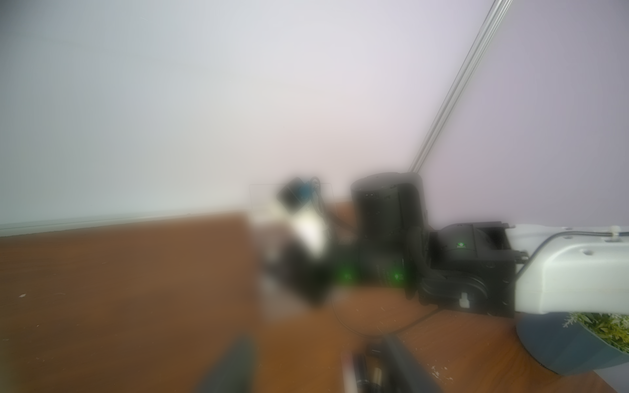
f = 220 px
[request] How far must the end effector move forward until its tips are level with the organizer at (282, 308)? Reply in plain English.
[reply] 22.7 cm forward.
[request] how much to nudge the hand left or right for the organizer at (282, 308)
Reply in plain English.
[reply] My estimate is 5.8 cm to the left.
